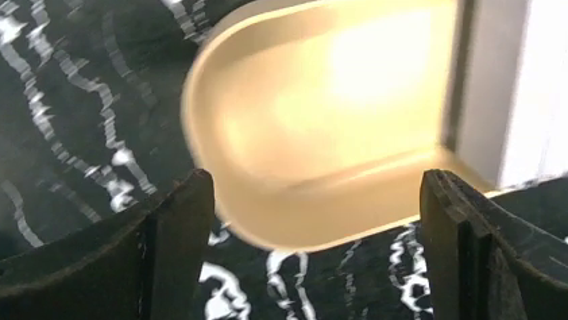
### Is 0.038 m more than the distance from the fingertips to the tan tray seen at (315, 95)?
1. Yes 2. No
2.

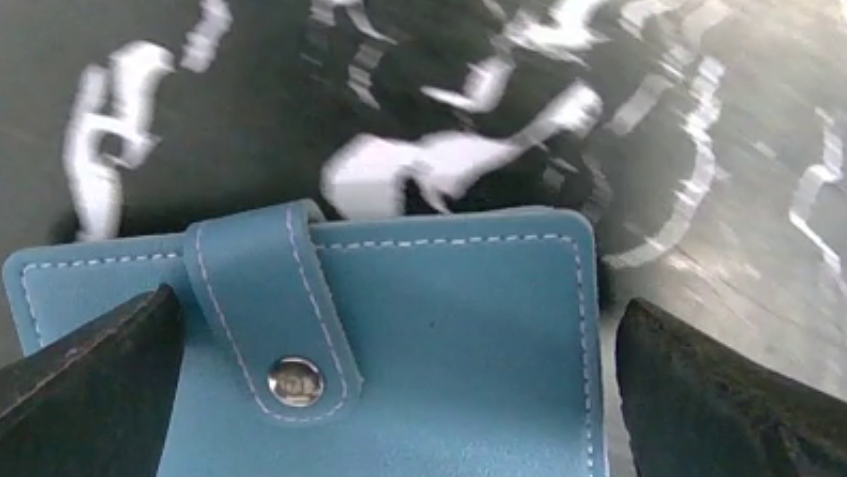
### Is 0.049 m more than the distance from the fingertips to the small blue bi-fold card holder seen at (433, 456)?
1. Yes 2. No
1.

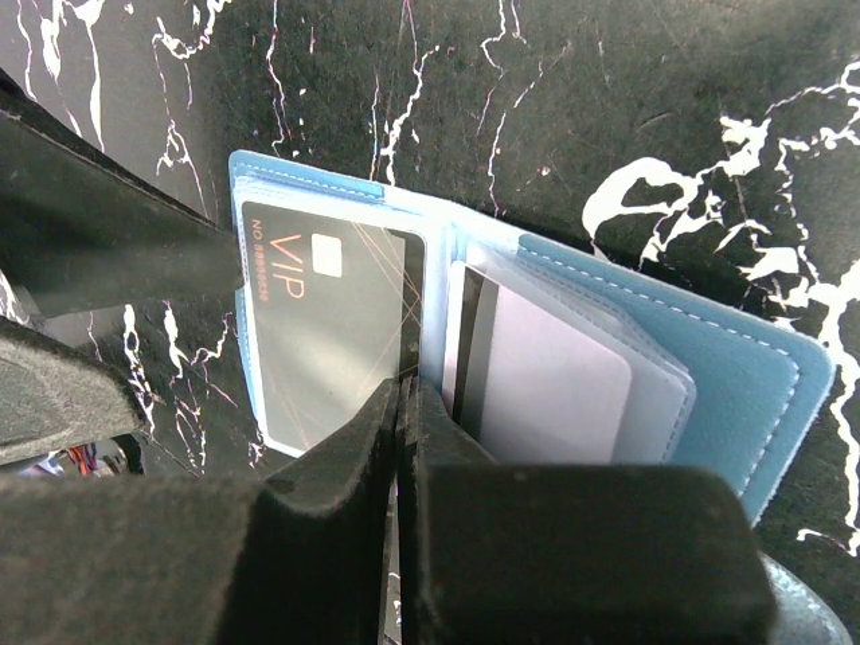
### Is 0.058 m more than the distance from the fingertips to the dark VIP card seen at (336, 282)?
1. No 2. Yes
2.

